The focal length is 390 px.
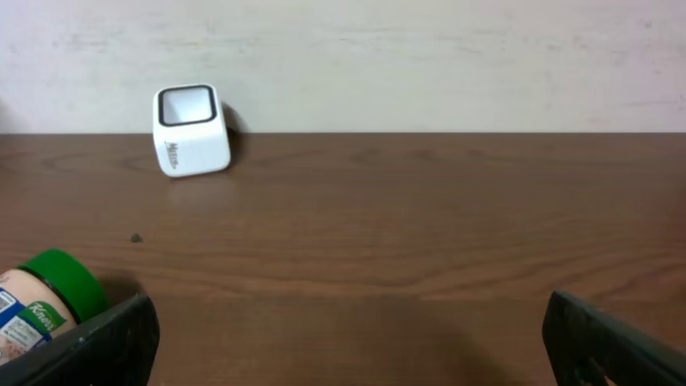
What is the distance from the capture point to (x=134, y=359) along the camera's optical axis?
8.4 centimetres

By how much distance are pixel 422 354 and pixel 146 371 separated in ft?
0.723

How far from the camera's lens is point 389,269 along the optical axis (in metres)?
0.344

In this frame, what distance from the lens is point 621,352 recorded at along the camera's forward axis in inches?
2.78

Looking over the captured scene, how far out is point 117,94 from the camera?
591 mm

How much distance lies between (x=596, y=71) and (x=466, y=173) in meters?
0.259

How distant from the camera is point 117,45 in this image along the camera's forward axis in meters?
0.553

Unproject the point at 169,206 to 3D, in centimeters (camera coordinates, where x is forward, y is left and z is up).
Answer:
(43.8, 19.7, -1.5)

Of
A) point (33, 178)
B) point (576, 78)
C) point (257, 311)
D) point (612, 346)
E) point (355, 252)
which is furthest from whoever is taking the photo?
point (576, 78)

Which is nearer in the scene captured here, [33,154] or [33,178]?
[33,178]

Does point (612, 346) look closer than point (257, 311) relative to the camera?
Yes

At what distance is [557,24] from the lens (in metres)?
0.510

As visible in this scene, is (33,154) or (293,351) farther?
(33,154)

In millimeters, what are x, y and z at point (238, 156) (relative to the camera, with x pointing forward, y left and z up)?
(543, 147, 51)

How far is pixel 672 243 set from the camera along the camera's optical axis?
36.9 cm

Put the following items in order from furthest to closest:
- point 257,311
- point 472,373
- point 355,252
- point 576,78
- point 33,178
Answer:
point 576,78 → point 33,178 → point 355,252 → point 257,311 → point 472,373

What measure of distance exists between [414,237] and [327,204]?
10.8 cm

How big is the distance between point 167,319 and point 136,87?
42.4 cm

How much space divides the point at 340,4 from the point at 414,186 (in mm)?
265

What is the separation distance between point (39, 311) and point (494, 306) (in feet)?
1.041

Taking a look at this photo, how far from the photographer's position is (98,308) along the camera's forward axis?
0.273 meters

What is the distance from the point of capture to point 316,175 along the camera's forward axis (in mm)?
491

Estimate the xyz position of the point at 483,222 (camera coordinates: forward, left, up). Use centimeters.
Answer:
(40.0, -14.7, -3.0)
